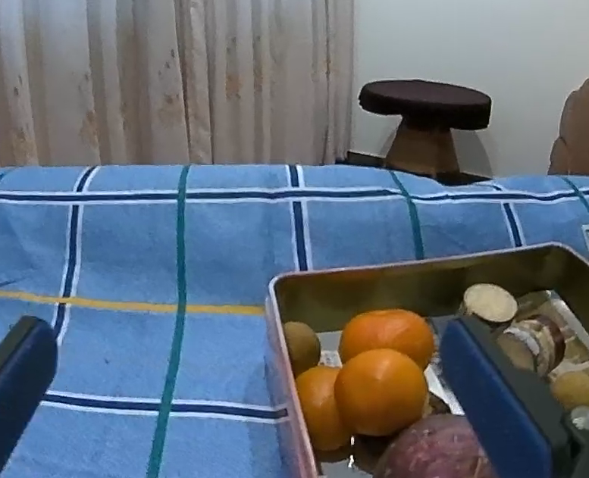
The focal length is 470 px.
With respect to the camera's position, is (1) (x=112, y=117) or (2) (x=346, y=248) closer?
(2) (x=346, y=248)

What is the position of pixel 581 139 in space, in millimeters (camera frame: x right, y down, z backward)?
(1096, -339, -1487)

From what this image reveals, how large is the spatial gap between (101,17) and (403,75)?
1762mm

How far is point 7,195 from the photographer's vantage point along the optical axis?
0.995 ft

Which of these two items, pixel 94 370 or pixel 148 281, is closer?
pixel 94 370

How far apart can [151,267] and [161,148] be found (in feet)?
3.657

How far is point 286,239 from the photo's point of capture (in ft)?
0.992

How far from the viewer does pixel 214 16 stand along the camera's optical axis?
1392mm

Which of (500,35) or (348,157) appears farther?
(348,157)

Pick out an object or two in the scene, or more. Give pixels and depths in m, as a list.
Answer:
- purple passion fruit (435, 467): 0.137 m
- dark stool (424, 126): 1.943 m

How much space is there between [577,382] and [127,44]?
1.298m

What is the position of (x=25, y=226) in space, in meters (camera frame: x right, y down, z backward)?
(-0.193, -0.005, -0.294)

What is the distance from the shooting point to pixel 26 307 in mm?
267

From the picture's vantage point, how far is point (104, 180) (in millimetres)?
321

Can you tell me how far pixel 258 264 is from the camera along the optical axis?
29.7cm

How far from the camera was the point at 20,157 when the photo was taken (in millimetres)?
968

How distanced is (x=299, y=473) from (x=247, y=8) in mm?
1667

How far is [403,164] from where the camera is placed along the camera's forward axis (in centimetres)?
204.7
